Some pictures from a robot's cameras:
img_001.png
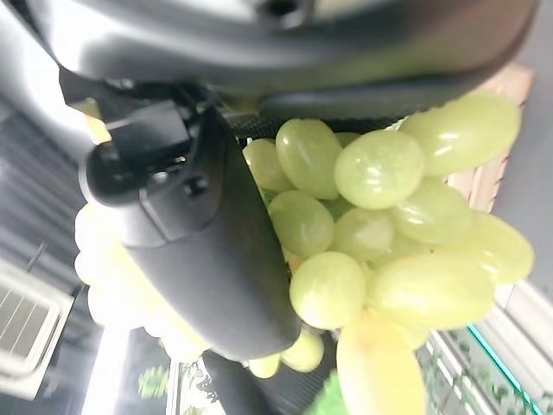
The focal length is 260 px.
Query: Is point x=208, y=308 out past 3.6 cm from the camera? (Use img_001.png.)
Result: yes
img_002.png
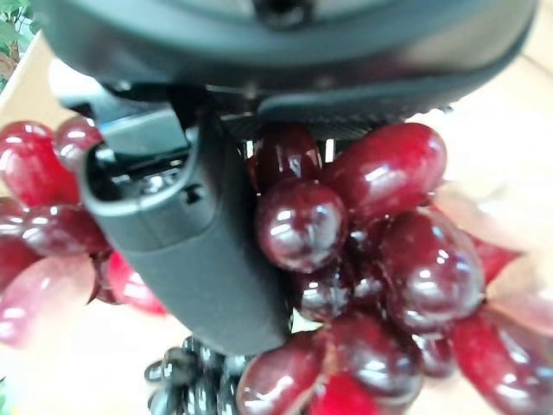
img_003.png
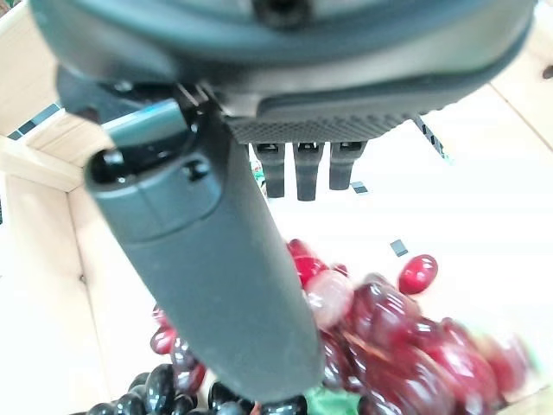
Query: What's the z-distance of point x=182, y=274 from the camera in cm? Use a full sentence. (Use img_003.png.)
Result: Point x=182, y=274 is at a depth of 6.0 cm.
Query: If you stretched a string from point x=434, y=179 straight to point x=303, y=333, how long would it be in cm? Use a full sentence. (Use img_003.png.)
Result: In the real scene, point x=434, y=179 and point x=303, y=333 are separated by 17.2 cm, point to point.
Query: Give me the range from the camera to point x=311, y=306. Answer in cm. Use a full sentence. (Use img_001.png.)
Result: Point x=311, y=306 sits 7.7 cm from the camera.
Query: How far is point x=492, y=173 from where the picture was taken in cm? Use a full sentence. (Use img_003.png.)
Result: The camera is separated from point x=492, y=173 by 18.6 cm.
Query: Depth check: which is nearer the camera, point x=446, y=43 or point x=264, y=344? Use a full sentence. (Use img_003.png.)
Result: For point x=446, y=43 versus point x=264, y=344, closer to the camera is point x=446, y=43.
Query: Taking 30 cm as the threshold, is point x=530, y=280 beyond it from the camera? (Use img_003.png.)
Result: no
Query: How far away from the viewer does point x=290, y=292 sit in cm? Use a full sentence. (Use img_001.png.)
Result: The z-distance from the camera to point x=290, y=292 is 8.7 cm.
